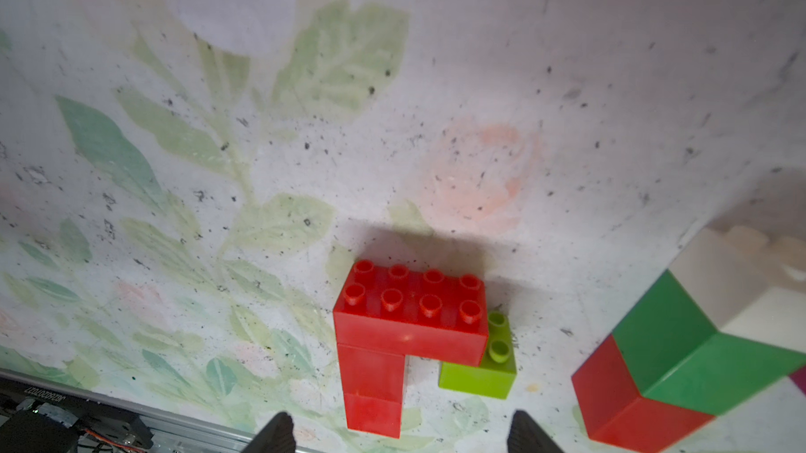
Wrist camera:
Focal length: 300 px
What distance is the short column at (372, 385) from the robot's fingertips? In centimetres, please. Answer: 5.7 centimetres
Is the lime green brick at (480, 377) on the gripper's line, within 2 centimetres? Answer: No
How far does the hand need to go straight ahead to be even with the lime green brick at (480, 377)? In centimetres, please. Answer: 3.1 centimetres
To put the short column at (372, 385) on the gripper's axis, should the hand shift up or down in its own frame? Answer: Down
